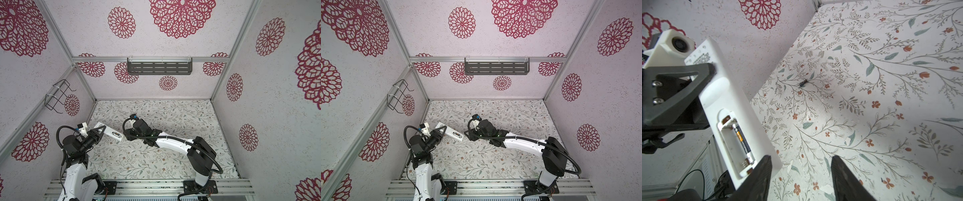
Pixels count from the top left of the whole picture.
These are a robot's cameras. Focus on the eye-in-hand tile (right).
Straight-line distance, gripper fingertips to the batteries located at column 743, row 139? Distance is 6.2 cm.
